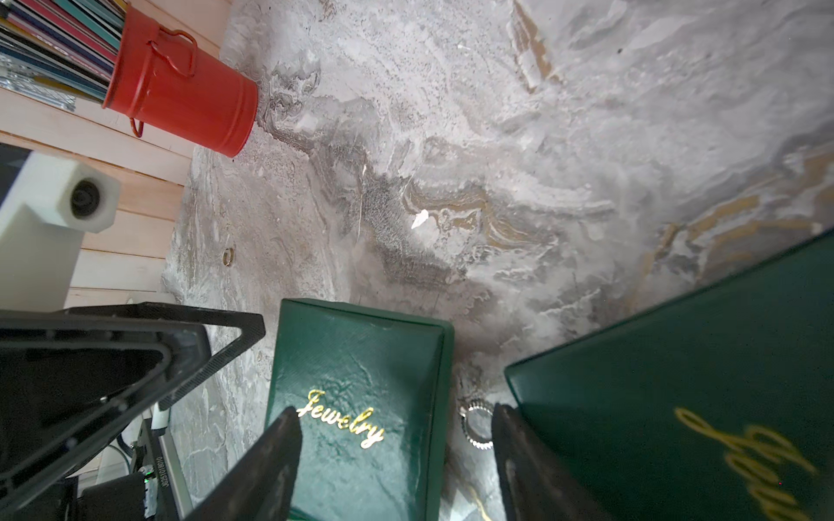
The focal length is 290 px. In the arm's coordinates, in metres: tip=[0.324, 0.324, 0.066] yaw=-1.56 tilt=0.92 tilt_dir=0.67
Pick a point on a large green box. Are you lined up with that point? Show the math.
Large green box: at (375, 357)
Going straight down, the gripper lands at: (430, 411)
Offset right in the image: about -0.023 m
Offset up in the image: about 0.016 m
Image right, in the arm's axes = (cos(yaw), sin(yaw)) = (cos(-1.56), sin(-1.56)) = (0.011, -1.000)
Image up, in the arm's axes = (-sin(yaw), cos(yaw)) = (1.000, 0.011)
Move = offset right * image right + offset up * image up = -0.023 * (0.011, -1.000) + 0.016 * (1.000, 0.011) = (0.016, 0.023) m
New position = tip + move = (0.324, 0.324) + (0.016, 0.023) = (0.340, 0.347) m
Distance to move = sqrt(0.016^2 + 0.023^2) = 0.028 m
Lined up (within 0.02 m)? 0.028 >= 0.02, so no
